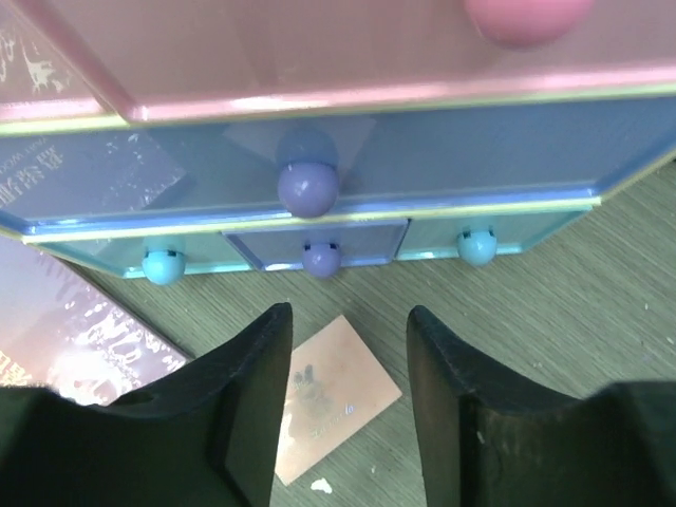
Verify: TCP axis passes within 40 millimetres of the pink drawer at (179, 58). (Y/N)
N.
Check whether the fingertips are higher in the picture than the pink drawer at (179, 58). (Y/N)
N.
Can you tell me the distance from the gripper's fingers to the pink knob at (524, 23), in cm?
10.4 centimetres.
